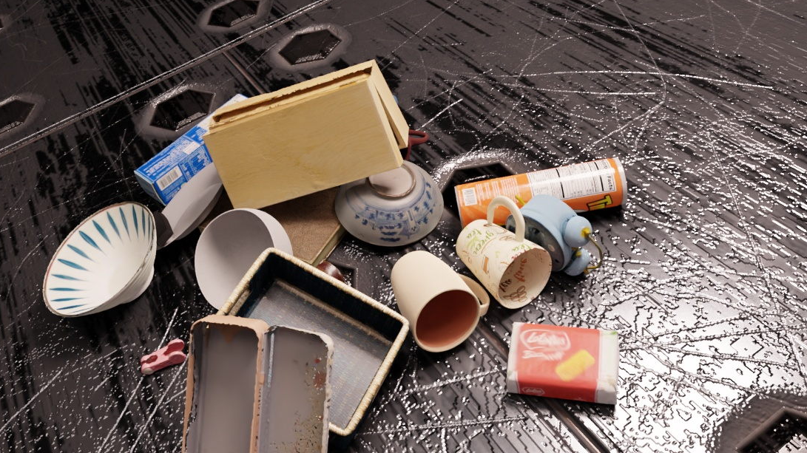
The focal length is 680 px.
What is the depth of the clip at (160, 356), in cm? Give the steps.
Opposite edges: (140, 363), (184, 347)
Actual size across the view ≈ 5.8 cm
Apparent size = sqrt((184 - 140)^2 + (363 - 347)^2) = 47 px
Depth = focal length * actual size / apparent size = 680 * 5.8 / 47 = 83.9 cm
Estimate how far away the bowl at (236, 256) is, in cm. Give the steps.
Opposite edges: (198, 285), (281, 224)
Actual size across the view ≈ 13.4 cm
Apparent size = sqrt((281 - 198)^2 + (285 - 224)^2) = 103 px
Depth = focal length * actual size / apparent size = 680 * 13.4 / 103 = 88.5 cm
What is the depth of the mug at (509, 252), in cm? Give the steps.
Opposite edges: (473, 220), (537, 296)
Actual size across the view ≈ 11.8 cm
Apparent size = sqrt((537 - 473)^2 + (296 - 220)^2) = 99 px
Depth = focal length * actual size / apparent size = 680 * 11.8 / 99 = 81.1 cm
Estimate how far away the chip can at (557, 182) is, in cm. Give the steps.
Opposite edges: (458, 209), (625, 179)
Actual size across the view ≈ 22.2 cm
Apparent size = sqrt((625 - 458)^2 + (209 - 179)^2) = 170 px
Depth = focal length * actual size / apparent size = 680 * 22.2 / 170 = 88.8 cm
